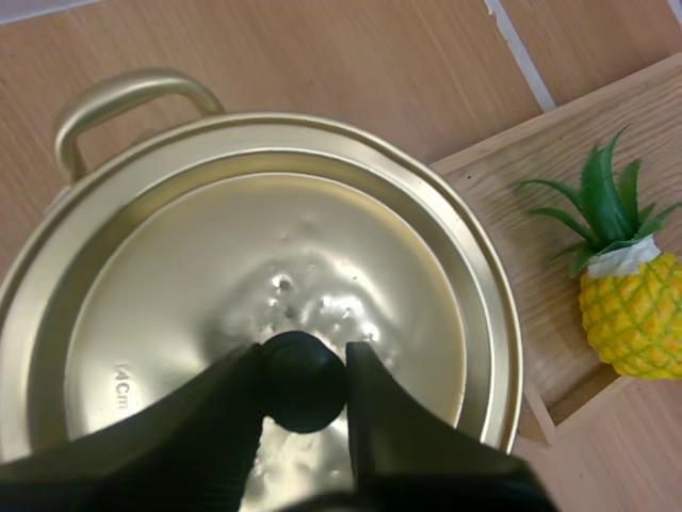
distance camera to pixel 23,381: 112 millimetres.
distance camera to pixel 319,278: 141 millimetres.
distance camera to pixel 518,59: 274 millimetres.
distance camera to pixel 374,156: 145 millimetres.
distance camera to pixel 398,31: 251 millimetres.
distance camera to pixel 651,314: 198 millimetres.
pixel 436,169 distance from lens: 217 millimetres.
